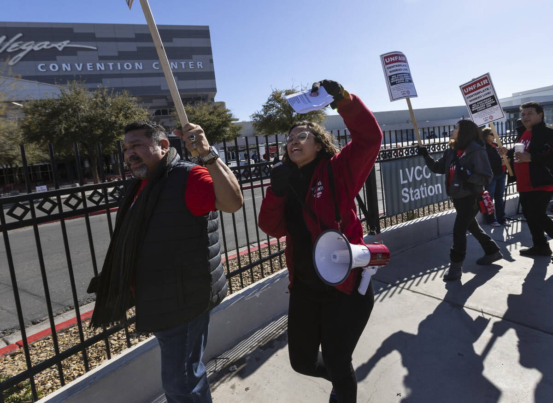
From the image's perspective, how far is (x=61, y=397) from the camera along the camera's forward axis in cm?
217

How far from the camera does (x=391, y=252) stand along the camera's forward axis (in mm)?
5375

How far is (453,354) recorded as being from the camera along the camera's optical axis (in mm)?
2760

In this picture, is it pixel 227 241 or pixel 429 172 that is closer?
pixel 429 172

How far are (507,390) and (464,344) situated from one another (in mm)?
551

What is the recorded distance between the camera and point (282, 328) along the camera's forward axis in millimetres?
3438

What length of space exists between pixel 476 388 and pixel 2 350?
4204 mm

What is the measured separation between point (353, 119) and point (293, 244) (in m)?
0.85

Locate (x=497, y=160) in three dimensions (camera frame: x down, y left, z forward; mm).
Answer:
(-674, -3663, 5598)

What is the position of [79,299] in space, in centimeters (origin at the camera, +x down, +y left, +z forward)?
(138, 278, 475)

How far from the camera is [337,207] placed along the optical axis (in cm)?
195

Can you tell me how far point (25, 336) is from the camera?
2.24 metres

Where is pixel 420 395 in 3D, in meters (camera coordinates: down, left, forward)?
(1.36, -1.01, 2.35)

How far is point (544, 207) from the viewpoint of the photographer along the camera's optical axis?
4.28 metres

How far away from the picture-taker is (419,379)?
2512mm

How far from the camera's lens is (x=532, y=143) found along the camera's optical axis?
14.3 ft

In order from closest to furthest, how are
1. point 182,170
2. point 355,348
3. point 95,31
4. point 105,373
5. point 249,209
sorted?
point 182,170, point 105,373, point 355,348, point 249,209, point 95,31

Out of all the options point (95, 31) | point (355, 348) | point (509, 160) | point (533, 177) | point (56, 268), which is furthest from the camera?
point (95, 31)

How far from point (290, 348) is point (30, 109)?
1020 inches

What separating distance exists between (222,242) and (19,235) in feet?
23.7

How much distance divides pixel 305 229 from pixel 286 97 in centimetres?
79

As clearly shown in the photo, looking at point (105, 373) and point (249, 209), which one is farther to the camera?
point (249, 209)

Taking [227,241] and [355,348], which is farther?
[227,241]
